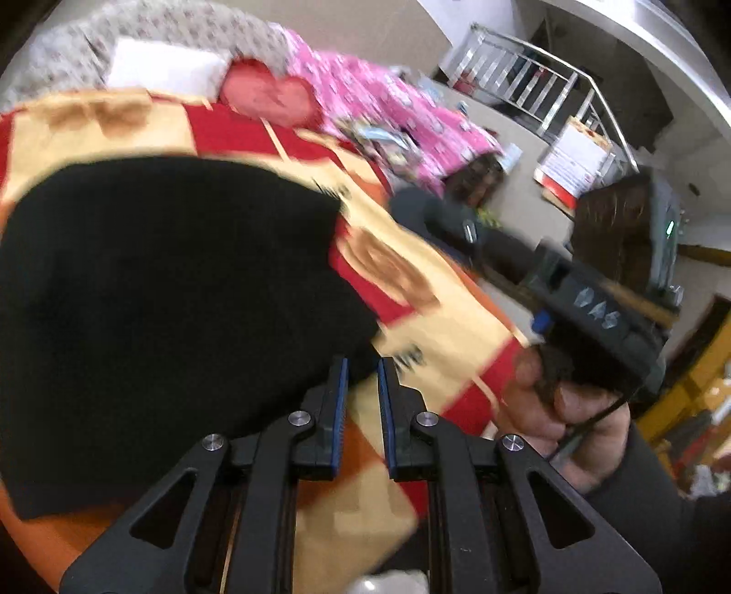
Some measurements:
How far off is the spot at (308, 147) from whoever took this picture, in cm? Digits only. 38.8
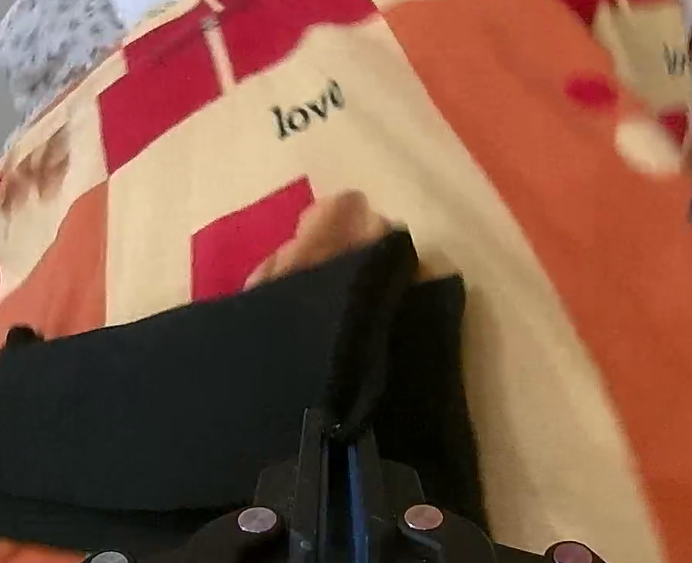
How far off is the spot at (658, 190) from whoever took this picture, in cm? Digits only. 17.1
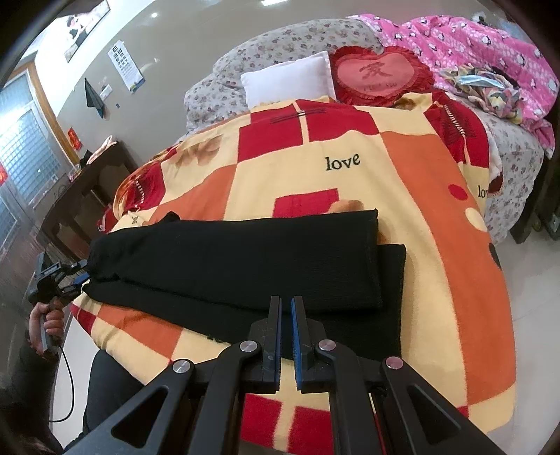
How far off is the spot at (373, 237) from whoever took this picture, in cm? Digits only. 17.6
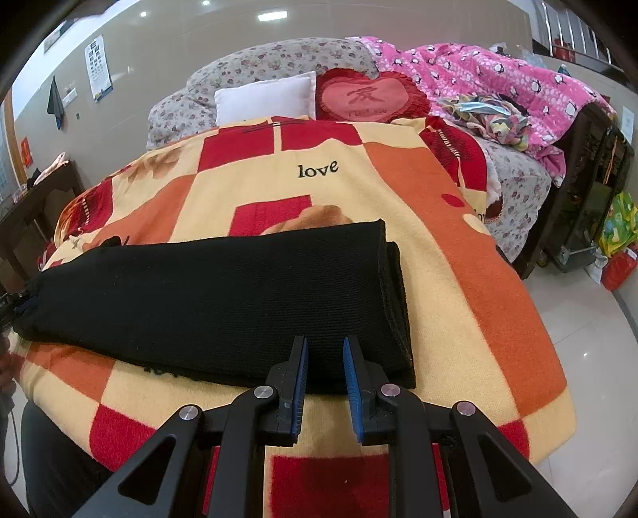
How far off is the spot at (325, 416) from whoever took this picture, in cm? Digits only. 11.1
